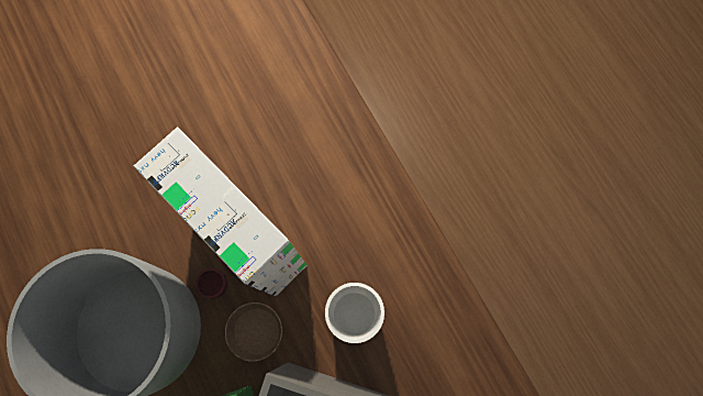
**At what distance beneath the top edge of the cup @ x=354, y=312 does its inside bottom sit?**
0.051 m

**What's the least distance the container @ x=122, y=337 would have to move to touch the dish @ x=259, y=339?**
0.030 m

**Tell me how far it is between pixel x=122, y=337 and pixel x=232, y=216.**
0.247 m

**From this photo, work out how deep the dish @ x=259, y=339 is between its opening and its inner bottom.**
0.018 m

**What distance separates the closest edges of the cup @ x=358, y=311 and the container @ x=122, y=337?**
0.131 m

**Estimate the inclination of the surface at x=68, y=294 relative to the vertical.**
2 deg

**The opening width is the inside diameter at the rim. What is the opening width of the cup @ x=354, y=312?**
0.050 m

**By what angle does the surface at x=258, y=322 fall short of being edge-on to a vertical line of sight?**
90 deg

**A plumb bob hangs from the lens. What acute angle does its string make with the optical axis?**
13 deg

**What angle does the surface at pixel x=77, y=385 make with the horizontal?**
88 deg

